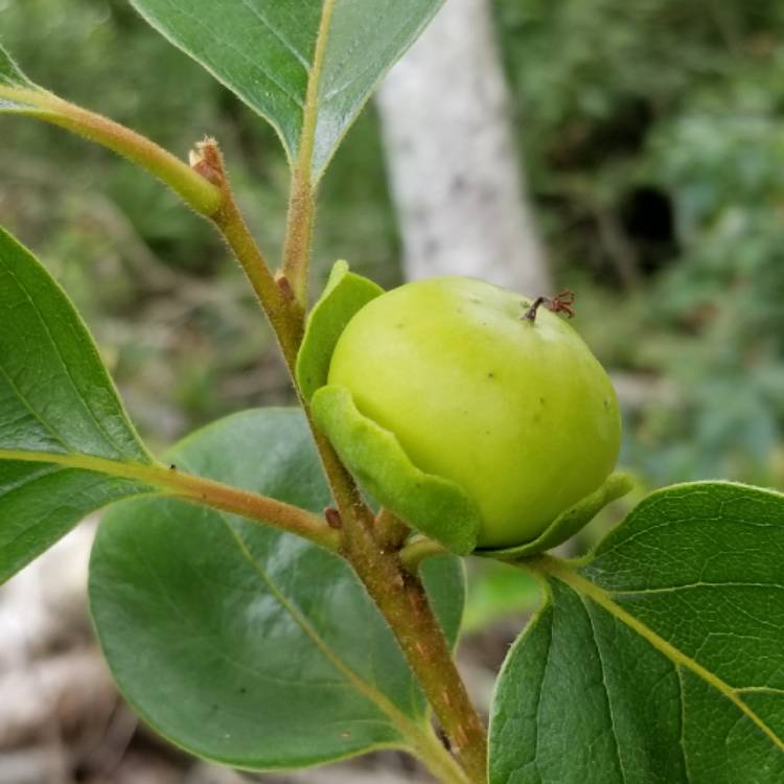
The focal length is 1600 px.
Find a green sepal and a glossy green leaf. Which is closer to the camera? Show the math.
Green sepal: pixel (395, 473), depth ≈ 11.2 cm
Glossy green leaf: pixel (253, 616), depth ≈ 15.7 cm
Depths: 11.2 < 15.7
Closer: green sepal
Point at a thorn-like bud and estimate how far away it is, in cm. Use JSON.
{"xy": [207, 160], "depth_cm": 12.7}
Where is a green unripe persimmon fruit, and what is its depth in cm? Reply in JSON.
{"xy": [485, 398], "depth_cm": 11.3}
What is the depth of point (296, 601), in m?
0.158
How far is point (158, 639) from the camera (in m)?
0.152
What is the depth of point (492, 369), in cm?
11.4
